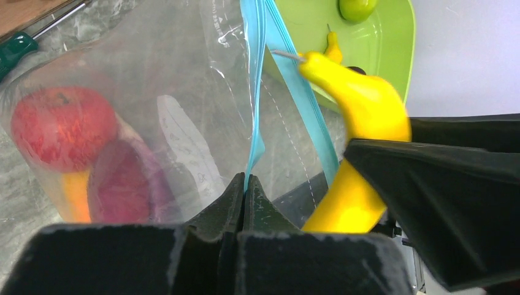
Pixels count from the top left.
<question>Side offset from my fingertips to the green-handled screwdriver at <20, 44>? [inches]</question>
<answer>8.2 in to the left</answer>
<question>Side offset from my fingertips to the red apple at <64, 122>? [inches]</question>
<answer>7.3 in to the left</answer>
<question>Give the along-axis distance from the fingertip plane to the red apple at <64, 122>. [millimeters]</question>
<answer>Roughly 98 mm</answer>
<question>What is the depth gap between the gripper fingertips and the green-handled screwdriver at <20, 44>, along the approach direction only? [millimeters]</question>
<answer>Roughly 137 mm</answer>
